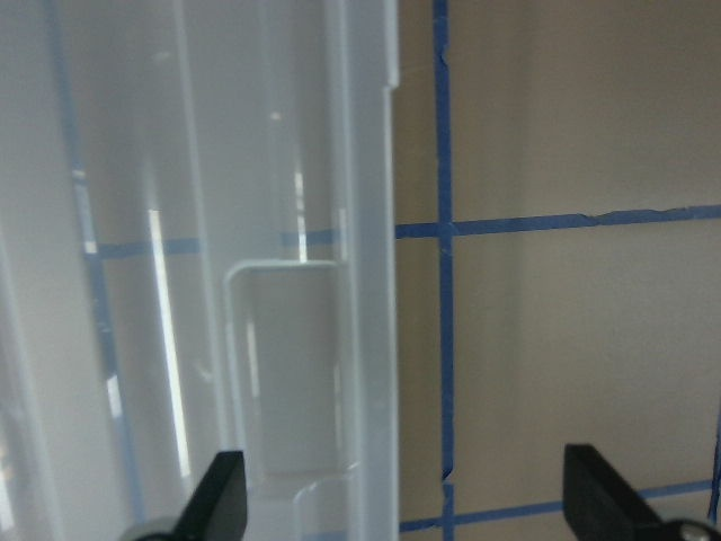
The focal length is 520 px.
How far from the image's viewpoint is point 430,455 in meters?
0.41

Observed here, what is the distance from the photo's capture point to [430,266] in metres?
0.38

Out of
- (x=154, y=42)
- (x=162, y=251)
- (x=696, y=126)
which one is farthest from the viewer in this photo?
(x=696, y=126)

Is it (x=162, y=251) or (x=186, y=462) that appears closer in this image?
(x=162, y=251)

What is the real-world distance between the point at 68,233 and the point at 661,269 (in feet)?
1.39

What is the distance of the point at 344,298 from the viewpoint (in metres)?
0.37

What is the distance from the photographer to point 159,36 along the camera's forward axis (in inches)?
12.46

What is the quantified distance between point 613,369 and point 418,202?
21.0 cm

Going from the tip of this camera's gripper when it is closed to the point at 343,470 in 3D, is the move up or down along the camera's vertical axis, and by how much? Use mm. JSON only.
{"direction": "down", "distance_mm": 96}

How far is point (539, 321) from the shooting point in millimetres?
397

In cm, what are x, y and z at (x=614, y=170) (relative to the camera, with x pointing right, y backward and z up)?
(18.1, -37.7, 7.2)

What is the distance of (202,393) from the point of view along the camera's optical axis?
0.37 m

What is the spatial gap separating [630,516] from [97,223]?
33.1 cm

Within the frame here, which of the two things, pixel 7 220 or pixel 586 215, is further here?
pixel 586 215

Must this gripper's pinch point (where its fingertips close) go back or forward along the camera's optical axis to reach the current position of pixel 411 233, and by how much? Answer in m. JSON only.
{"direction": "forward", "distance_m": 0.207}

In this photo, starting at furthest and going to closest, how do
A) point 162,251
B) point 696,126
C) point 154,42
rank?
1. point 696,126
2. point 162,251
3. point 154,42

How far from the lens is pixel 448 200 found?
36.5 centimetres

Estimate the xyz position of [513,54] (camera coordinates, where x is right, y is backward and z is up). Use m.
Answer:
(0.100, -0.348, 0.143)

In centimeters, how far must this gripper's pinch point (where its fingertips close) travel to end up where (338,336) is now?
21.9

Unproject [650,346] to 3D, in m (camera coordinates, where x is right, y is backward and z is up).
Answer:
(0.228, -0.415, -0.060)

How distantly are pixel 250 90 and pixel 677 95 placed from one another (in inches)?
11.70

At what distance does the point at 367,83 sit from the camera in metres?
0.34

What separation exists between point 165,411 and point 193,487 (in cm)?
6.5

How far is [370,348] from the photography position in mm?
383

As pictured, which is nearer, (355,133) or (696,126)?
(355,133)

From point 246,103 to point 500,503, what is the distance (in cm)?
36.5

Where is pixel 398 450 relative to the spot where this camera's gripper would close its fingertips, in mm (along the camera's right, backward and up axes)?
(16, -246, -81)
